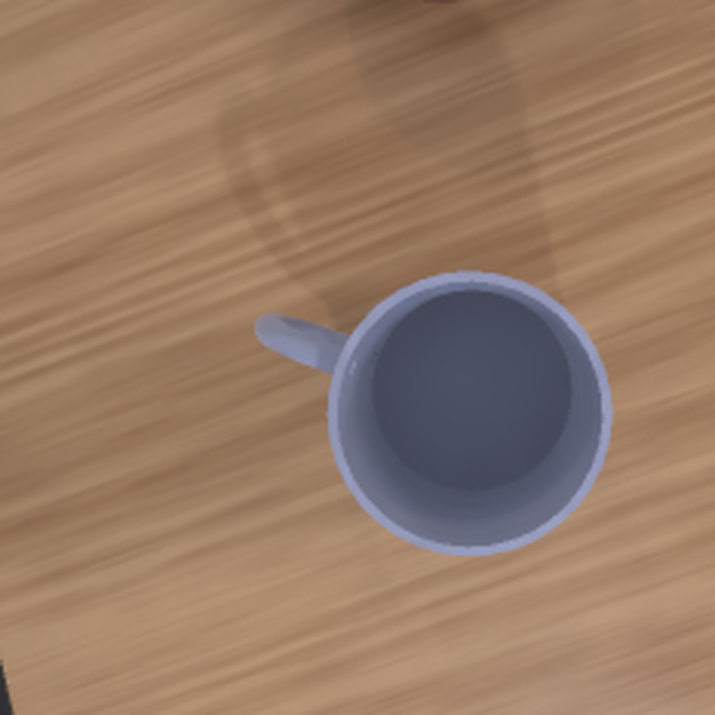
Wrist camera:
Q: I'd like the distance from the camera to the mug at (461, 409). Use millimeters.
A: Depth: 420 millimeters.
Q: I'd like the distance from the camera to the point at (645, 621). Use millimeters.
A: Depth: 417 millimeters.
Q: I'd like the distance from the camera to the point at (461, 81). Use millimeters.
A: Depth: 419 millimeters.
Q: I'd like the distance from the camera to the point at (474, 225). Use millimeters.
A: Depth: 420 millimeters.
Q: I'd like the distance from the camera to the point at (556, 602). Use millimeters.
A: Depth: 422 millimeters.
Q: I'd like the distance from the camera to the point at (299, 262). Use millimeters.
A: Depth: 430 millimeters.
